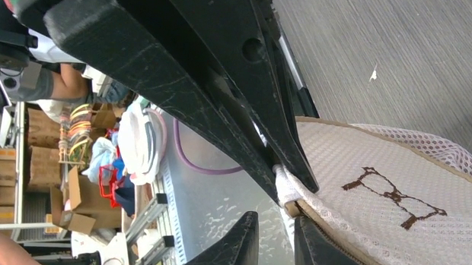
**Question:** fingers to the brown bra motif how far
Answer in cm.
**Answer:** 7.9

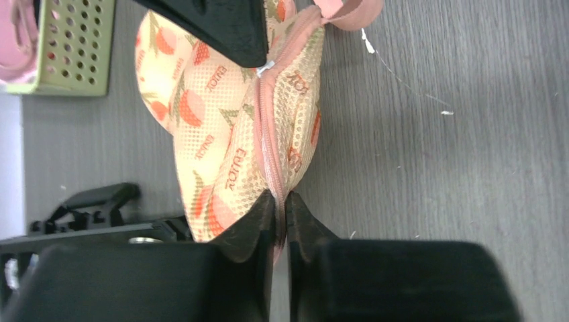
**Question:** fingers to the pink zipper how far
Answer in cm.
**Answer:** 9.8

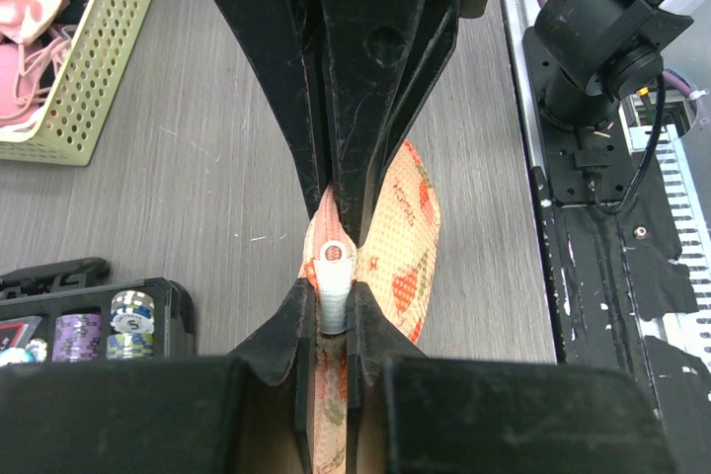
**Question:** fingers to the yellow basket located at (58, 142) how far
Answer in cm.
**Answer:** 44.8

